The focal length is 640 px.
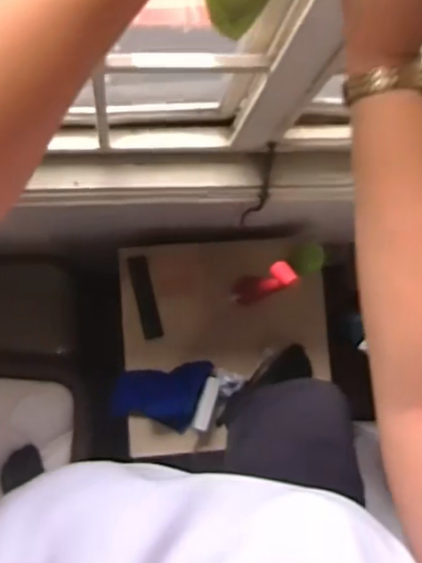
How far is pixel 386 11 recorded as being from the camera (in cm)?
36.1

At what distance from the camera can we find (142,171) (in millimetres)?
907

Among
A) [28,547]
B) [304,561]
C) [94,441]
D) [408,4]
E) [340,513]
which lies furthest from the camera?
[94,441]

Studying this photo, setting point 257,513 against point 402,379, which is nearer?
point 257,513

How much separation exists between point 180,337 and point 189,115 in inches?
20.10

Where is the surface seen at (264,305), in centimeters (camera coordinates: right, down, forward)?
(10.4, 4.8, 124.3)

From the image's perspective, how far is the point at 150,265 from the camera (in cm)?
125.4

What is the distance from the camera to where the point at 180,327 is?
1.26 metres

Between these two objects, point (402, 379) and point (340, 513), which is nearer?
point (340, 513)

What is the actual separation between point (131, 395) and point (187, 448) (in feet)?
0.50

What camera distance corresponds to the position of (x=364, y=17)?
0.37 metres

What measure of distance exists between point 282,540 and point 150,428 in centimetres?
98.0

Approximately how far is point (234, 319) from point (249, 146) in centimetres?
45.1

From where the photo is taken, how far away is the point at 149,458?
1245mm

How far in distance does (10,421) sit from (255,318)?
564 millimetres

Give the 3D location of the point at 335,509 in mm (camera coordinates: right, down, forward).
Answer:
(63, 116, 327)

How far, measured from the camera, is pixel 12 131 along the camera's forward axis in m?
0.27

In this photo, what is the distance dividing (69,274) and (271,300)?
482 millimetres

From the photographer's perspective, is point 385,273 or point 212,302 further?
point 212,302

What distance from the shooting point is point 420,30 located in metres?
0.38

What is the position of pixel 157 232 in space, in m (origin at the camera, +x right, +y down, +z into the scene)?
(-0.106, -0.097, 1.249)

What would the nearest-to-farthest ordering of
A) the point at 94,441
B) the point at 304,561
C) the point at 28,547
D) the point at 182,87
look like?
the point at 28,547 < the point at 304,561 < the point at 182,87 < the point at 94,441

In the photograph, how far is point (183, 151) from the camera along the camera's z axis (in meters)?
0.90
